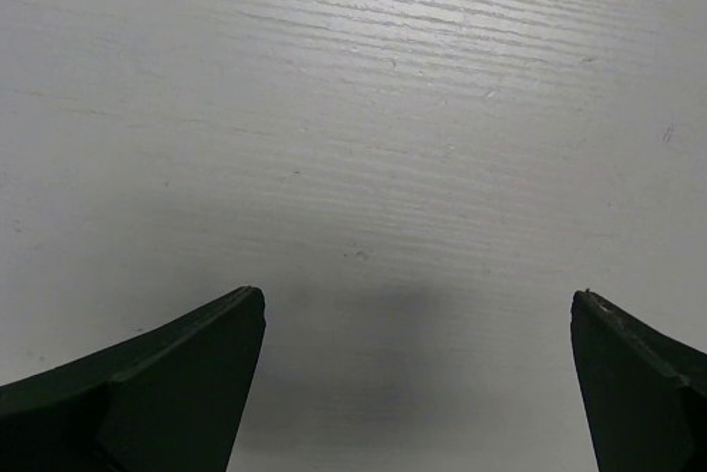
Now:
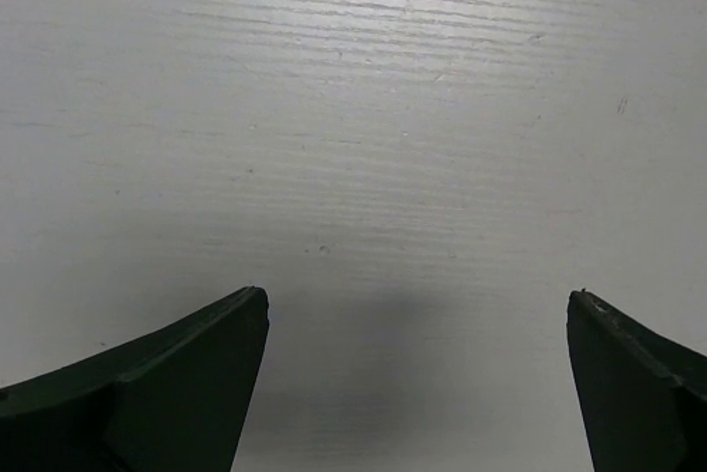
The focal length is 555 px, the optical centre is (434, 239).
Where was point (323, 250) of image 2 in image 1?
[360, 255]
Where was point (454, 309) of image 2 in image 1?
[484, 323]
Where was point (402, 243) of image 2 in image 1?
[438, 254]
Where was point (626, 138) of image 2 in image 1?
[669, 167]
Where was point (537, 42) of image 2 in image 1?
[588, 66]
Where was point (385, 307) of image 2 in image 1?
[416, 317]
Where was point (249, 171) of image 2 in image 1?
[296, 172]
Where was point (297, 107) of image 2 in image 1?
[348, 114]
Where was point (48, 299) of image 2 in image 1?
[92, 282]
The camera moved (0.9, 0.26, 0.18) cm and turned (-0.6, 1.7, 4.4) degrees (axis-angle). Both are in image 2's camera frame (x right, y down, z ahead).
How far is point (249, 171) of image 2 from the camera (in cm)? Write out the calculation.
In image 1: (296, 172)
Lens distortion: small
Corrected for the turn = (296, 172) rotated by (0.6, -1.7, -4.4) degrees = (273, 177)
Disparity in x = 273 − 249 = 24 px
Pixels from centre = 273 − 434 = -161 px
Depth = (focal length × move right − pixels from centre × move ahead) ÷ disparity = (555 × 0.9 − (-161) × 0.18) ÷ 24 = (499.5 − (-28.98)) ÷ 24 = 528.48 ÷ 24 = 22.0 cm
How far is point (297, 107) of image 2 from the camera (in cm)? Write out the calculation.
In image 1: (348, 114)
Lens distortion: small
Corrected for the turn = (348, 114) rotated by (0.6, -1.7, -4.4) degrees = (321, 115)
Disparity in x = 321 − 297 = 24 px
Pixels from centre = 321 − 434 = -113 px
Depth = (focal length × move right − pixels from centre × move ahead) ÷ disparity = (555 × 0.9 − (-113) × 0.18) ÷ 24 = (499.5 − (-20.34)) ÷ 24 = 519.84 ÷ 24 = 21.7 cm
